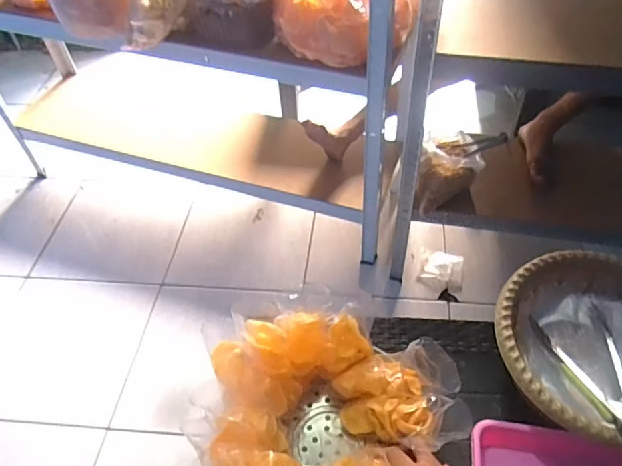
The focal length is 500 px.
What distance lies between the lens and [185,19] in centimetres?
105.8

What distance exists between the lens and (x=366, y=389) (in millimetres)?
677

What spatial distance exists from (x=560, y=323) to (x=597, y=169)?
597 mm

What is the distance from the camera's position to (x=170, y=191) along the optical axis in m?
1.72

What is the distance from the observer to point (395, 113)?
4.616ft

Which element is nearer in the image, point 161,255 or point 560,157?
point 560,157

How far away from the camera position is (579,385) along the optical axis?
24.31 inches

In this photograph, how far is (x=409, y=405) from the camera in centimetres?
63.9

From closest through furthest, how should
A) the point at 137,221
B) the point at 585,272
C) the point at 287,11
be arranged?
1. the point at 585,272
2. the point at 287,11
3. the point at 137,221

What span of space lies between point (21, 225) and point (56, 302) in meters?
0.37

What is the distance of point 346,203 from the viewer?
1340 mm

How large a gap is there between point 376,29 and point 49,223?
127.8 centimetres

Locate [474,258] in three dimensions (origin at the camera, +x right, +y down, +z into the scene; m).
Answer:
(0.491, 0.076, 1.457)

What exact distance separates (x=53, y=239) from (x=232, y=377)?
123.8cm

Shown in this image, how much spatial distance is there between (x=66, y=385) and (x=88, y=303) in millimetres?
248

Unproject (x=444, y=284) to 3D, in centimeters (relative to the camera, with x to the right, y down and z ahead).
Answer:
(38.1, 14.6, 138.7)

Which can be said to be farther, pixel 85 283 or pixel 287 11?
pixel 85 283

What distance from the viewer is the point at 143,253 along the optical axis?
154.0 cm

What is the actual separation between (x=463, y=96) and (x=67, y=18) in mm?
1457

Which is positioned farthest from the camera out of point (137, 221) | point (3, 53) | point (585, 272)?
point (3, 53)

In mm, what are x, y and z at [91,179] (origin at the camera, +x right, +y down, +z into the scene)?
(-770, -187, 1796)

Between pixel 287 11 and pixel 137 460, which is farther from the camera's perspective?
pixel 137 460

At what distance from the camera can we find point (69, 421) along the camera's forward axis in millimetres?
1200
